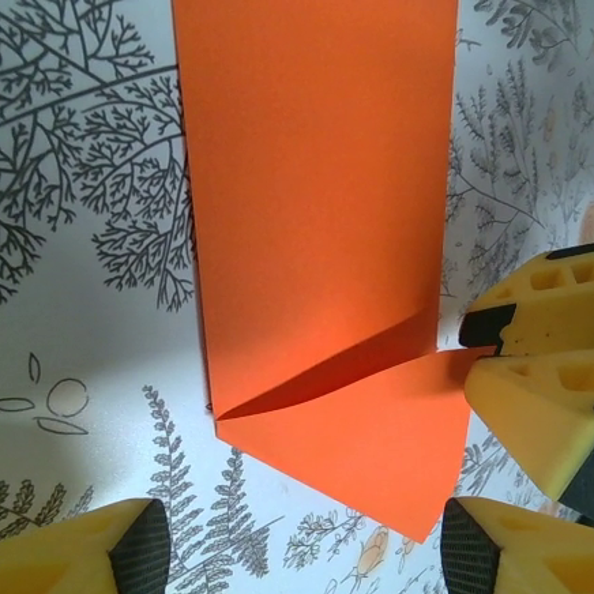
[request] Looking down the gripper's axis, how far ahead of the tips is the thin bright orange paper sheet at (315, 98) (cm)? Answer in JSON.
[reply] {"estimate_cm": 6}
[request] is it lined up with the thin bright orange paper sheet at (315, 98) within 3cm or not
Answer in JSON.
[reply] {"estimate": false}
